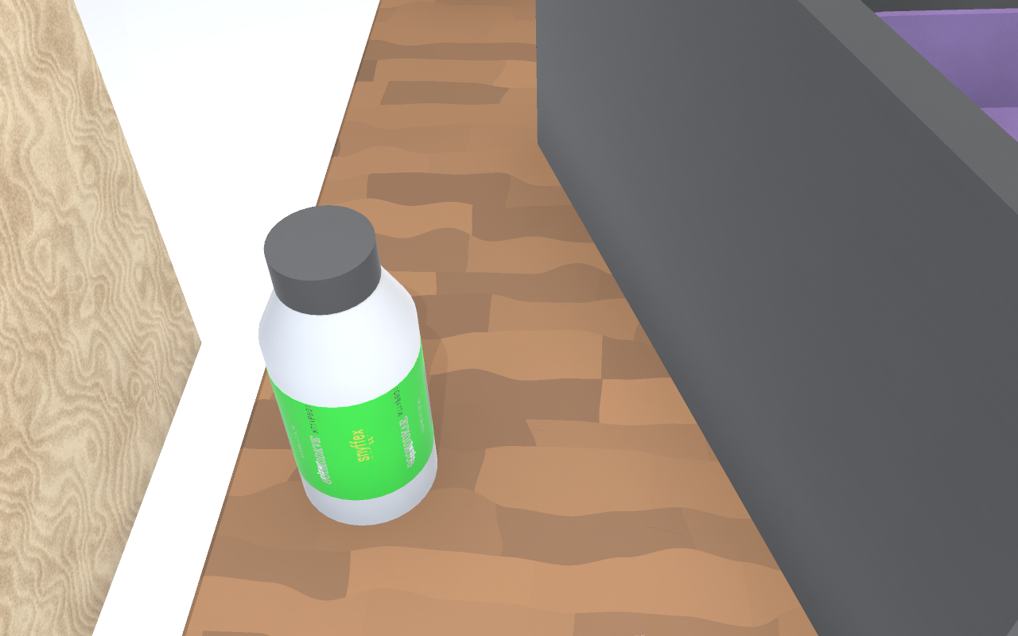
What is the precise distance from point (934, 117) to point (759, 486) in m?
0.153

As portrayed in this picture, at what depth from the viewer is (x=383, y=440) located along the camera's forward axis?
0.308 m

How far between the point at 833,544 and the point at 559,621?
0.085m

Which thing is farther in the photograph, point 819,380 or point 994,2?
point 994,2

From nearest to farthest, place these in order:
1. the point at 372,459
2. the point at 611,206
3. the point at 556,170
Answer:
the point at 372,459 → the point at 611,206 → the point at 556,170

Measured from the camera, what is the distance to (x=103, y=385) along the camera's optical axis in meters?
0.974

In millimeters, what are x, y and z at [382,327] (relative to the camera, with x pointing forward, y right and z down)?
(286, -35, 3)

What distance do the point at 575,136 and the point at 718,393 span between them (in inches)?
5.25

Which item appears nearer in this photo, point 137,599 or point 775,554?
point 775,554

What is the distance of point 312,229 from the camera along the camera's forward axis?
28.0cm

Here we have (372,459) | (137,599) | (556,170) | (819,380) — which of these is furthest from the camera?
(137,599)

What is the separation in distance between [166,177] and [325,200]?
1.074 m

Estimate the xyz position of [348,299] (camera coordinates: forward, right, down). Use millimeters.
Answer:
(274, -43, -5)

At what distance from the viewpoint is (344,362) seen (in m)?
0.282

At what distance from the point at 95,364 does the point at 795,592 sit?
0.798 meters

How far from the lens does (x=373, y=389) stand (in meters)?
0.290

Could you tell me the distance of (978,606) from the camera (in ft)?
0.724

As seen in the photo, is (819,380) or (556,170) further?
(556,170)

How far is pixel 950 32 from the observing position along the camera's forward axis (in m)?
0.444

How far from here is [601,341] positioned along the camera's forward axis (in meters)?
0.389

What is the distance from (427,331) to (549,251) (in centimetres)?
6.5

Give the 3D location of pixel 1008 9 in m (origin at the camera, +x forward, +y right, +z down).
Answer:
(0.439, 0.213, -0.132)

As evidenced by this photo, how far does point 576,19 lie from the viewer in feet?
1.238
